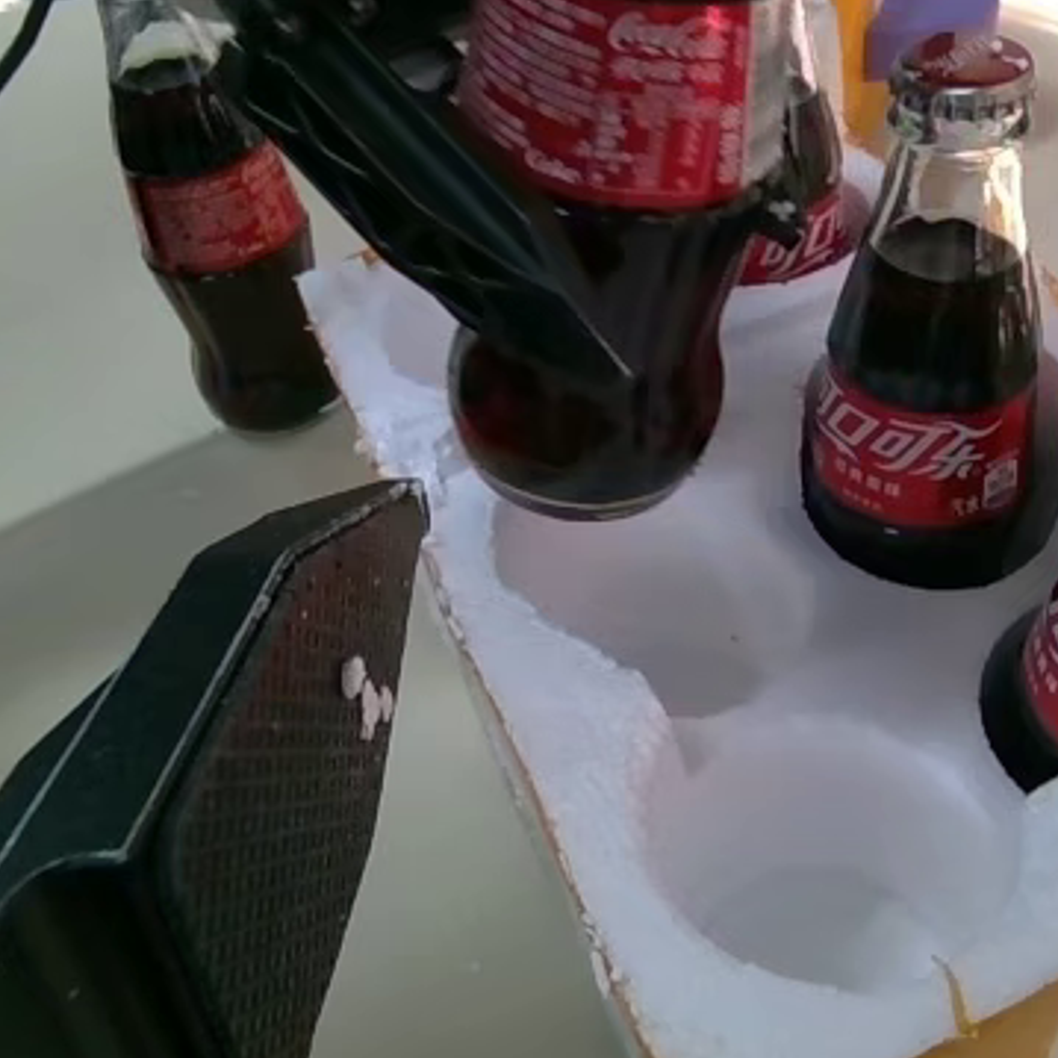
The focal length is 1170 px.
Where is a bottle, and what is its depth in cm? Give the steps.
Pixel: (938, 384)
Opposite edges: (908, 580), (947, 33)
Span in pixels = √((947 - 908)² + (580 - 33)²) = 548 px
Actual span ≈ 12.5 cm
Distance from the camera = focal length · actual span / span in pixels = 1170 · 12.5 / 548 = 26.7 cm
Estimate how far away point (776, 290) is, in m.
0.323
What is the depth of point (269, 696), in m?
0.069
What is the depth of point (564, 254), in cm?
18.1
